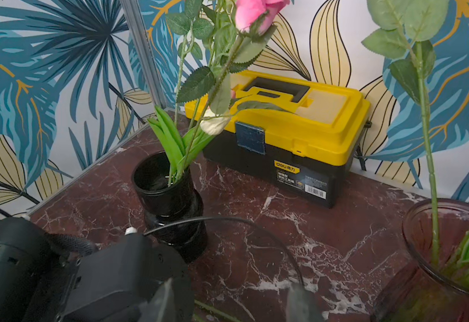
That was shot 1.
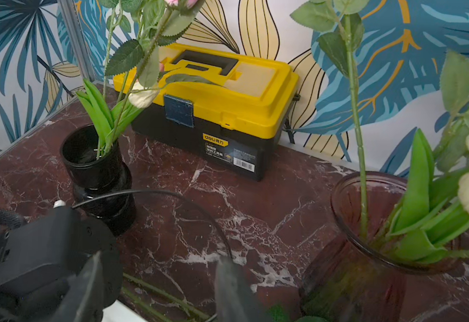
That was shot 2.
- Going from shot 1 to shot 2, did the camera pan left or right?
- Right.
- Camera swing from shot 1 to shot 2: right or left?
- Right.
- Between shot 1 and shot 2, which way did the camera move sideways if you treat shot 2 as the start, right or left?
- Left.
